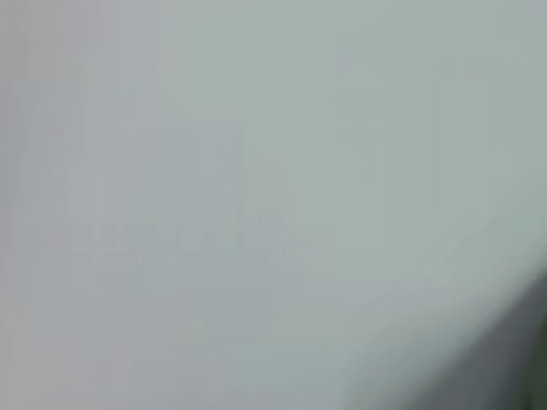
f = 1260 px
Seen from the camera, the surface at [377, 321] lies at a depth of 25.6cm.
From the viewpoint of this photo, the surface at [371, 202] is 26.4cm away.
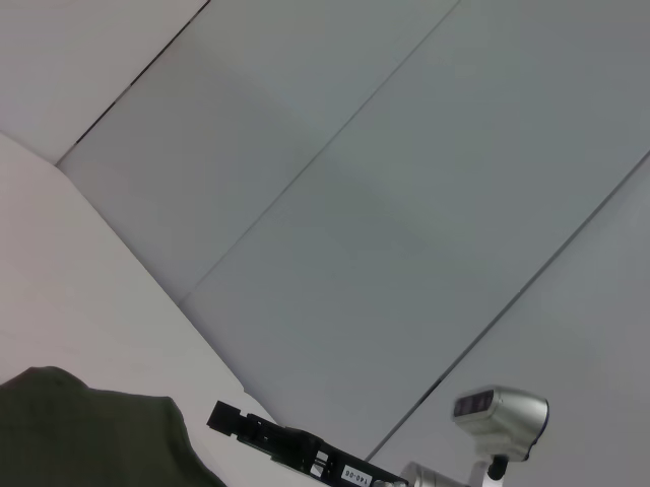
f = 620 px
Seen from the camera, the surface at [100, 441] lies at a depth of 35.7cm.
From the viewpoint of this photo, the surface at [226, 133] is 106.2cm away.
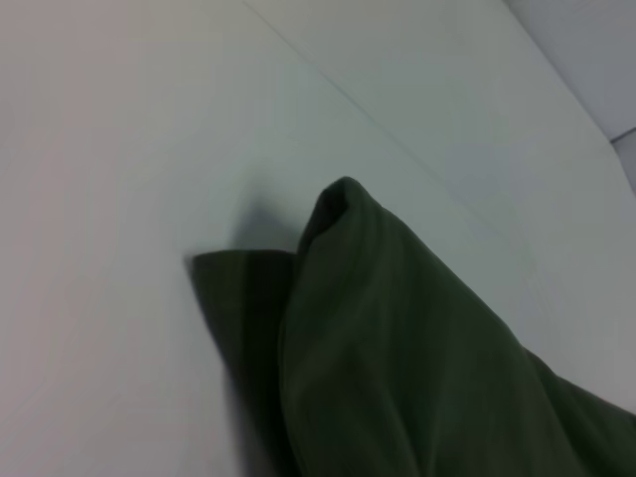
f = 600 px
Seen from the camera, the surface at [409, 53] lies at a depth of 47.2cm.
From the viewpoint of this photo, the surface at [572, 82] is 103.0cm away.
